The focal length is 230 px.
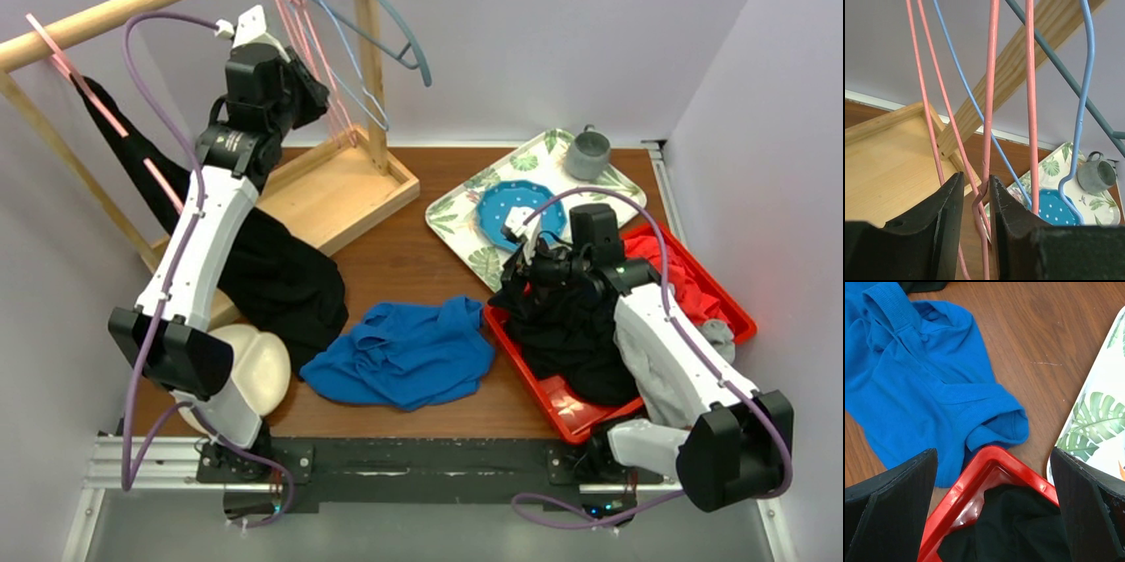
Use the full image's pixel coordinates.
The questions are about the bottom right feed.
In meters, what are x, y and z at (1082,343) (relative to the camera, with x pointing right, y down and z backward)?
(0.141, -0.113, -0.325)

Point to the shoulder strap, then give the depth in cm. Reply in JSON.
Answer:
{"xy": [892, 308], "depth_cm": 28.6}

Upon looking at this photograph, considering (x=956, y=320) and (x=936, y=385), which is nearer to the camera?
(x=936, y=385)

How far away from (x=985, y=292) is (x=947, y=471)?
0.274 meters

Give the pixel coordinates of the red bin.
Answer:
(959,506)

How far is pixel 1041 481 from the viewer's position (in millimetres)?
222

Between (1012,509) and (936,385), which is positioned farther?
(936,385)

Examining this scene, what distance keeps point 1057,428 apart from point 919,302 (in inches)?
10.20

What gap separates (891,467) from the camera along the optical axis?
307 millimetres

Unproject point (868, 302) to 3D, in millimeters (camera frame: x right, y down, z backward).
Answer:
(-143, -147, -289)

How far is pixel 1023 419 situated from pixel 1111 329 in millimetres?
175

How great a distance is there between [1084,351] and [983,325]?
15.4 cm

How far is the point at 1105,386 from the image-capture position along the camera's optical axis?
305 mm

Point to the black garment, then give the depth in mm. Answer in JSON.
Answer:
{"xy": [1008, 515], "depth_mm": 245}

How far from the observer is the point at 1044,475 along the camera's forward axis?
298 millimetres

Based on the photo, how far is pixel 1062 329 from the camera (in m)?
0.332

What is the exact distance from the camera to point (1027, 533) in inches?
8.87

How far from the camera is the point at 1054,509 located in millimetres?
227

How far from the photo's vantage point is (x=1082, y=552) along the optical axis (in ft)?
0.303

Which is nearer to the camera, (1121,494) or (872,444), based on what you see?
(1121,494)
